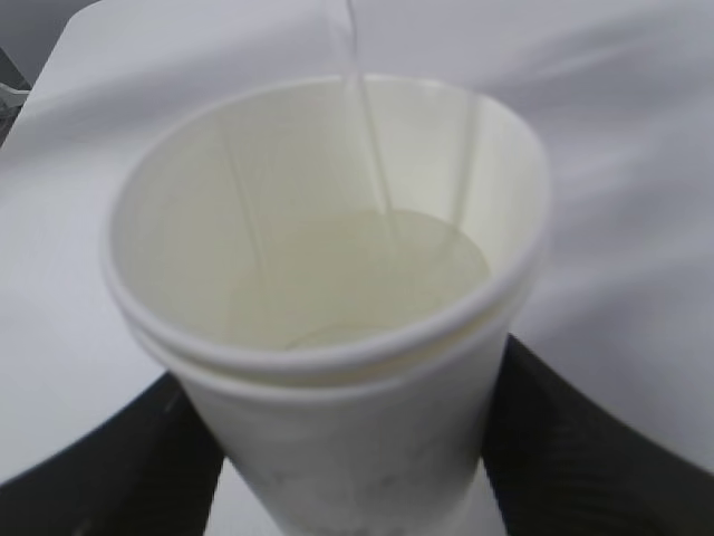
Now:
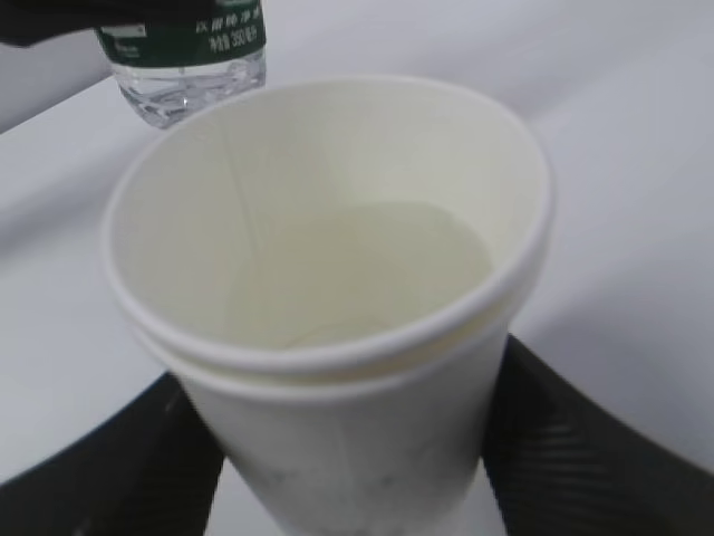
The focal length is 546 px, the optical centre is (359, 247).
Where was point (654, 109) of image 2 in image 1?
out of view
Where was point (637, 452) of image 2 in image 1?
on the gripper
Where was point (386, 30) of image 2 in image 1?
out of view
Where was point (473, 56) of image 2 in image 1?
out of view
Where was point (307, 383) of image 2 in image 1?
moved
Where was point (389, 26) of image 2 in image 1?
out of view
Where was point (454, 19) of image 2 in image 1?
out of view
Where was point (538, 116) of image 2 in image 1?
out of view
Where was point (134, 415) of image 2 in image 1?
on the gripper
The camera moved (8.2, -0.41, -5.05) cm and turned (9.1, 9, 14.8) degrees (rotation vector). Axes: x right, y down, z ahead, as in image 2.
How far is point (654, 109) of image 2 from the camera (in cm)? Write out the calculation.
Match in image 1: out of view, so can't triangulate
Depth by eye ≈ 27.9 cm
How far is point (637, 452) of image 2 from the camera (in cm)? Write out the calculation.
Match in image 1: it moves with the camera, so can't triangulate
Depth by eye ≈ 7.4 cm
